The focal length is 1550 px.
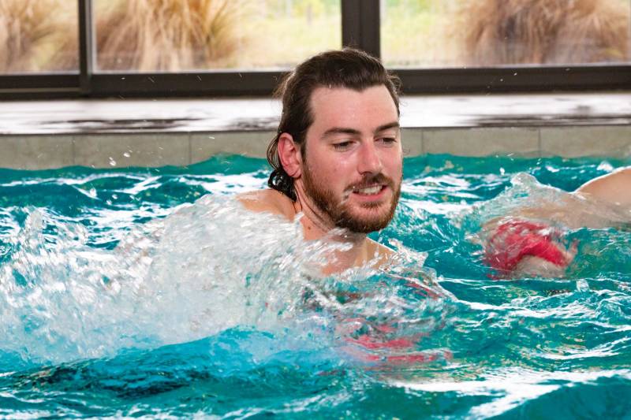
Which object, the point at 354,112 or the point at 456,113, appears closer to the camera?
the point at 354,112

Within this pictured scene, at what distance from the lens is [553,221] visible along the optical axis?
18.7 feet

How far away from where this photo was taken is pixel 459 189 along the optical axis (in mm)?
7883

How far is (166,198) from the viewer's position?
7611 millimetres

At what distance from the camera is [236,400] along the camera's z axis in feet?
11.4

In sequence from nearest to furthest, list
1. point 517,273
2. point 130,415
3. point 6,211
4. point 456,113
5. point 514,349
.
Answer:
point 130,415, point 514,349, point 517,273, point 6,211, point 456,113

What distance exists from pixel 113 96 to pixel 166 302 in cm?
982

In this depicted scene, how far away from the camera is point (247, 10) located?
13.8 meters

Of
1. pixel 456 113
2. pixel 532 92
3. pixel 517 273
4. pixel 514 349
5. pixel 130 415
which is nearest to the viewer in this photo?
pixel 130 415

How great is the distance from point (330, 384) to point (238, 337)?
50cm

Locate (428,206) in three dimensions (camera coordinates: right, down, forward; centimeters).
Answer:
(53, -1, 723)

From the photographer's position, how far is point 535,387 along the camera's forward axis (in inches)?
140

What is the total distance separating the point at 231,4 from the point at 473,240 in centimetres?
817

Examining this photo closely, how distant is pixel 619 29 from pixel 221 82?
358cm

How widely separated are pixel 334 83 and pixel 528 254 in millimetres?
1205

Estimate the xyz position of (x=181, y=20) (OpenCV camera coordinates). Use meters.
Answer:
(-1.19, -1.68, 13.76)

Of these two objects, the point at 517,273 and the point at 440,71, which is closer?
the point at 517,273

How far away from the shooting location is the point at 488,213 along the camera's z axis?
20.8 ft

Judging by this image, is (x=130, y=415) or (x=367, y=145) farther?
(x=367, y=145)

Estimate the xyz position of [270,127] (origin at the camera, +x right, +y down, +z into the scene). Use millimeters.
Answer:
(-272, -497, 9296)

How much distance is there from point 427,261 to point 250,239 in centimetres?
160

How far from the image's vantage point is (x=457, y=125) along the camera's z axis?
30.3ft

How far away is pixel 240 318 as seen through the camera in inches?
163
